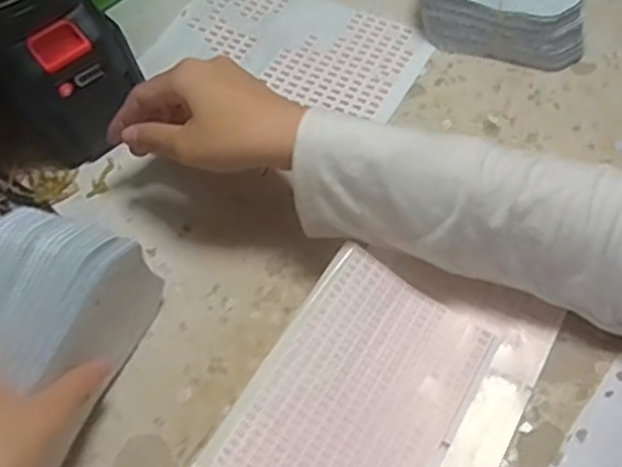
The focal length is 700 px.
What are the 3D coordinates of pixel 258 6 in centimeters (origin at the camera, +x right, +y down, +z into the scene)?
(-4.3, -18.6, 57.3)

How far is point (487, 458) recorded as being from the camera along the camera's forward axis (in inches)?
14.58

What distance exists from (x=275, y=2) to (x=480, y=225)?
12.09 inches

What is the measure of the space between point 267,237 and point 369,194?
113mm

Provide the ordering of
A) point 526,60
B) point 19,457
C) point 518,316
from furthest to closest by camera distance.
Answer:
point 526,60
point 518,316
point 19,457

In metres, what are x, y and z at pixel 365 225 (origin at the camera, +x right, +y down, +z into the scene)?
(0.030, -0.005, 0.391)

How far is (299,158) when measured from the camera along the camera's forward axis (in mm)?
375

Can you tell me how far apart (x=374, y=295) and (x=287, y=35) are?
24.8 centimetres

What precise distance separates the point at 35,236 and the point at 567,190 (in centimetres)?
26.4

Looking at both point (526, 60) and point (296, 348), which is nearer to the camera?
point (296, 348)

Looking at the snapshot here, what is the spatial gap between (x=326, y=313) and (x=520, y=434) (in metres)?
0.122

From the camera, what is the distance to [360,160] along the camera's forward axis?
14.39 inches

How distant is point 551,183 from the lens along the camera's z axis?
0.339m

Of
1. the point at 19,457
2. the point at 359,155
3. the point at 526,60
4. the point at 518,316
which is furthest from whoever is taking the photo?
the point at 526,60

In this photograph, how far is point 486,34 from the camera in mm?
485

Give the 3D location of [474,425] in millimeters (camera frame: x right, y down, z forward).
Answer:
(88, 102, 381)

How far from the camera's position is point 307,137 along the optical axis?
0.370 meters

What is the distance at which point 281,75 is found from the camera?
1.744 ft

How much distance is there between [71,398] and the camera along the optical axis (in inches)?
14.48

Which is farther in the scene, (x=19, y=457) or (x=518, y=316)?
(x=518, y=316)

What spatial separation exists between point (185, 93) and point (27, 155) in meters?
0.188

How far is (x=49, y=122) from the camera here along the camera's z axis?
47.3 cm
